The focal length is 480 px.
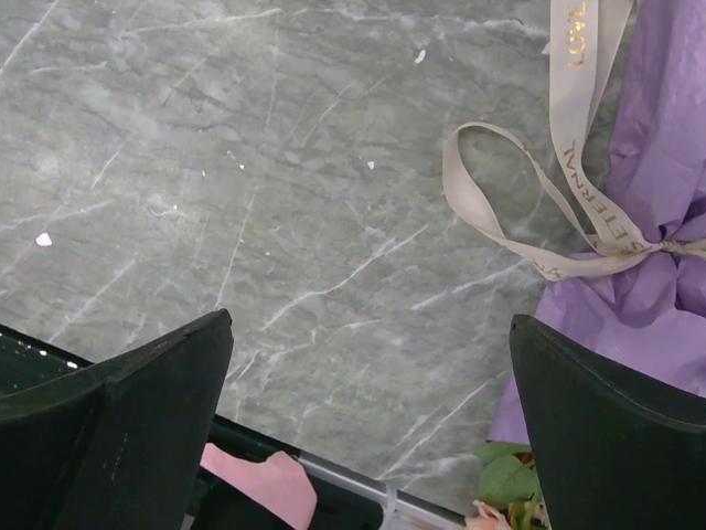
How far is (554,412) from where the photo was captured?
10.6 cm

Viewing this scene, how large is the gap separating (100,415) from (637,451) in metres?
0.089

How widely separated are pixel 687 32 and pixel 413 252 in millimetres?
180

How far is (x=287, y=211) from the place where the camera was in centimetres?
30.6

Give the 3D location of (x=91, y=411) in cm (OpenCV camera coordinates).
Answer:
(-4.4, 2.4, 8.3)

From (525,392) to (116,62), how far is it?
286 millimetres

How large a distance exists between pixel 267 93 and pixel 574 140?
0.592 ft

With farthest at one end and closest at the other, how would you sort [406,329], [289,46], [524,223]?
[406,329] > [524,223] > [289,46]

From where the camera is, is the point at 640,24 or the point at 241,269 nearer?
the point at 640,24

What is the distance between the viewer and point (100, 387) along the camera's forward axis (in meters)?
0.090

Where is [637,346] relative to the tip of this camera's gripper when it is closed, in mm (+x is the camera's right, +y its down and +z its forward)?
(135, 22, 76)

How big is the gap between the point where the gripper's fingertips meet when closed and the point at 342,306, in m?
0.175

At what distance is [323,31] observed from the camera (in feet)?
0.892

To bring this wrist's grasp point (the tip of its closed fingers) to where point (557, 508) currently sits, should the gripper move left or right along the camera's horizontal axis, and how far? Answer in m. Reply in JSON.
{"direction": "right", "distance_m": 0.042}

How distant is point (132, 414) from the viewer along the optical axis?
0.096m

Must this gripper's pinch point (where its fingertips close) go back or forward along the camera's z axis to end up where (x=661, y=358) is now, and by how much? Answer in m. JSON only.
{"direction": "forward", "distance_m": 0.075}

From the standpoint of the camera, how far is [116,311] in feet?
1.101

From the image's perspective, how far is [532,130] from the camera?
281 mm

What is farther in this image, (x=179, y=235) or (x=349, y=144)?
(x=179, y=235)

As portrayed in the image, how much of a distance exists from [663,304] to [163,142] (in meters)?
0.293

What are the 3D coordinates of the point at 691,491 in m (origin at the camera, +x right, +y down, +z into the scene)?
(0.043, 0.029, 0.058)

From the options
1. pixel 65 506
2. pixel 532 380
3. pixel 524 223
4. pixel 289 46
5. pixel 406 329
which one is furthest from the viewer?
pixel 406 329

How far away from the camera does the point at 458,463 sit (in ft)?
1.175

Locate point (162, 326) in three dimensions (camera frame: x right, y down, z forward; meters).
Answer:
(-0.130, 0.042, 0.337)

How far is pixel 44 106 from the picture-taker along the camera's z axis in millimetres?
296

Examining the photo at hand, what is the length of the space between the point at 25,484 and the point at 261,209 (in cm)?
24.7
